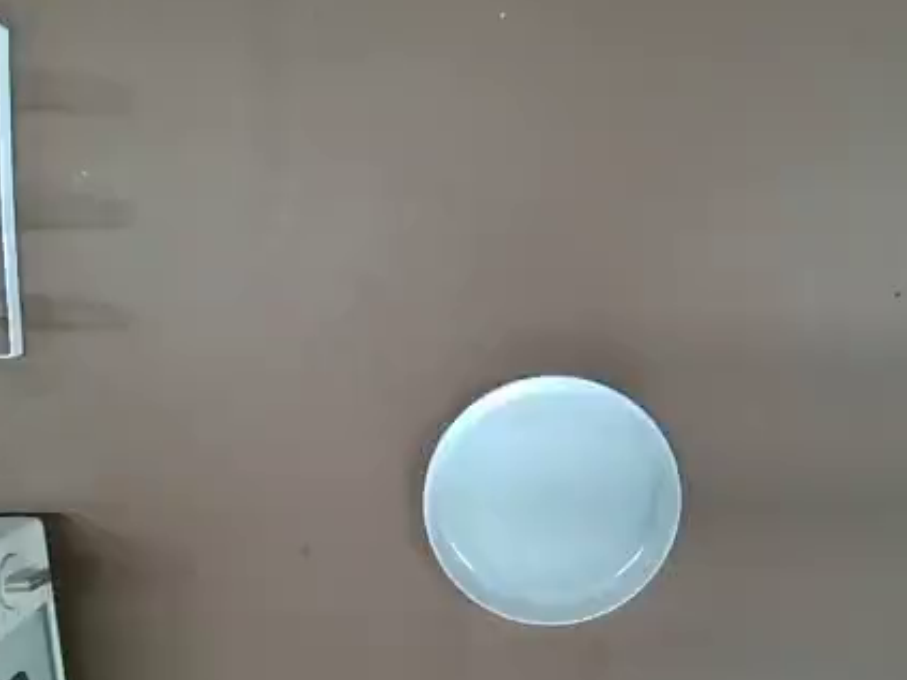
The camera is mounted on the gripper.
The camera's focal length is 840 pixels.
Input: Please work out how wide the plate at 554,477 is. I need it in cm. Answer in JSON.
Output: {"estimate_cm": 18.7}
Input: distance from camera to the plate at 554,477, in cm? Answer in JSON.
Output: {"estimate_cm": 61.1}
